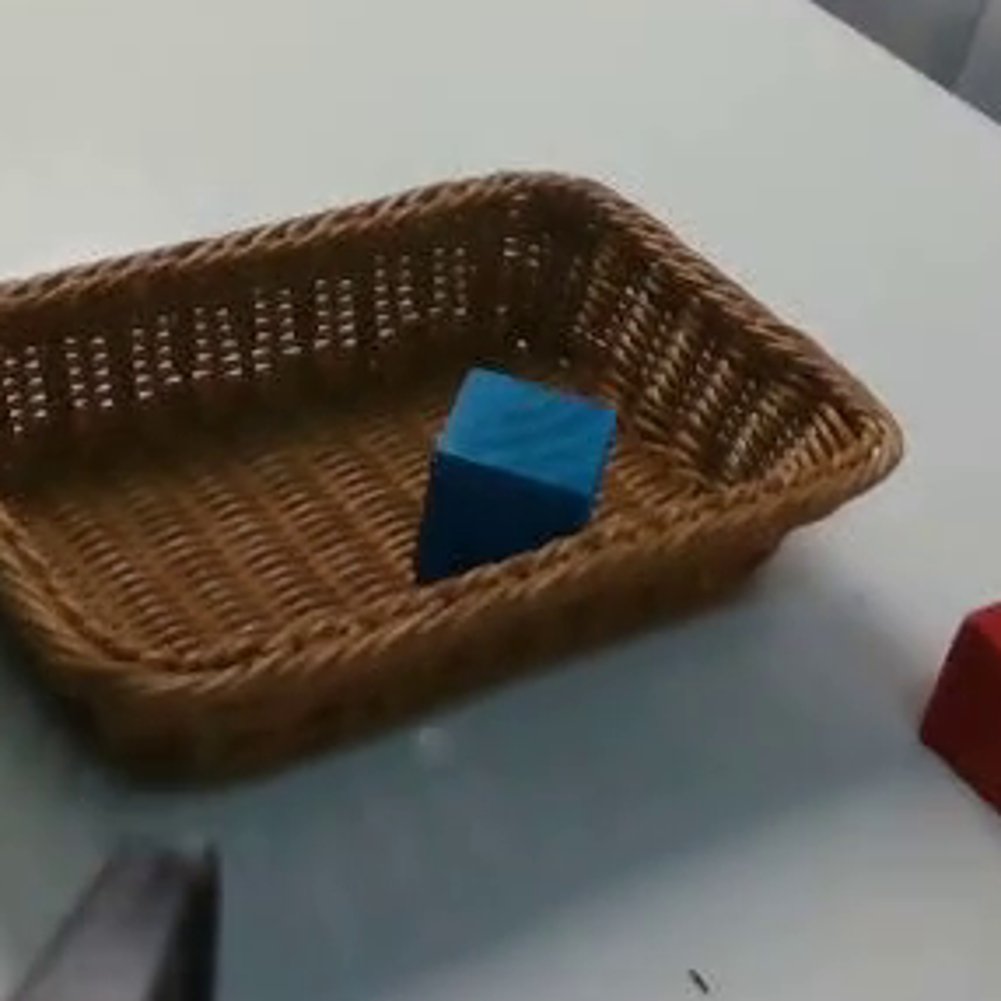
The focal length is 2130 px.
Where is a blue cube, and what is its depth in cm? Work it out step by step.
Pixel: (516, 470)
Opposite edges: (431, 466), (592, 513)
Apparent size = √((592 − 431)² + (513 − 466)²) = 168 px
Actual size ≈ 5.0 cm
Depth = focal length × actual size ÷ apparent size = 2130 × 5.0 ÷ 168 = 63.4 cm
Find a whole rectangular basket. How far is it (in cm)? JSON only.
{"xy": [376, 456], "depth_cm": 73.1}
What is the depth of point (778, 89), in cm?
102.3
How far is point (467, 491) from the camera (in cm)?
64.5
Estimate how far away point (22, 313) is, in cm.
67.7
